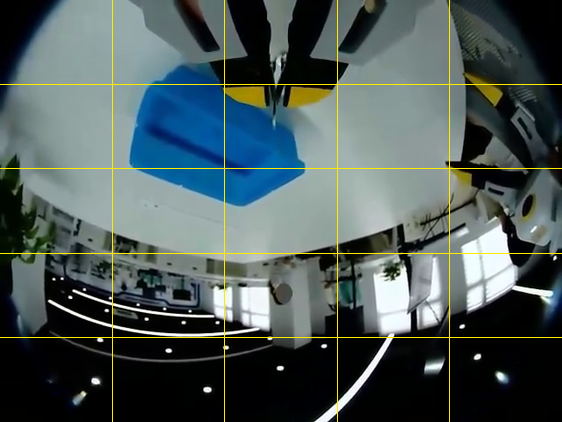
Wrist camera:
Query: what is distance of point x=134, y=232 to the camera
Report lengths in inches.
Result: 22.2 inches
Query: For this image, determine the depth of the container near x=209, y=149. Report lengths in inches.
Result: 8.7 inches
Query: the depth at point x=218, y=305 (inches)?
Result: 208.8 inches
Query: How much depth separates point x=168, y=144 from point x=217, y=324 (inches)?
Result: 186.4 inches
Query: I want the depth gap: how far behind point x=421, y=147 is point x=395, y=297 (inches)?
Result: 115.7 inches
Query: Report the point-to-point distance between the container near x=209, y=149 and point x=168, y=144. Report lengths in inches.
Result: 2.2 inches
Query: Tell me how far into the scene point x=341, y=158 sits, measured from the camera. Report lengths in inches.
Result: 10.0 inches
